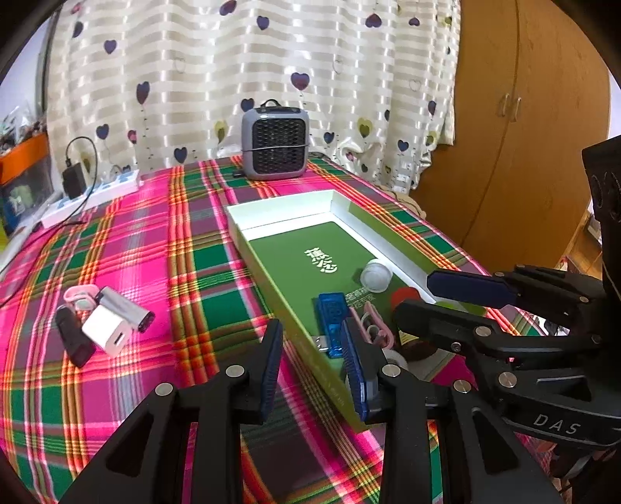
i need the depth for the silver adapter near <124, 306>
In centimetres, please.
Close to 16.3 centimetres.
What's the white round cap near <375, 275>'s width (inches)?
Maybe 1.1 inches.
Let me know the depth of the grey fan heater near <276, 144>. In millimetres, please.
364 millimetres.
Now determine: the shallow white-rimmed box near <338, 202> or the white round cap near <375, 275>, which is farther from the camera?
the shallow white-rimmed box
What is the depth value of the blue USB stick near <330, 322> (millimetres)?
Roughly 175 millimetres.
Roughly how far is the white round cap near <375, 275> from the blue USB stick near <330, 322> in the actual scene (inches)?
That's roughly 2.6 inches.
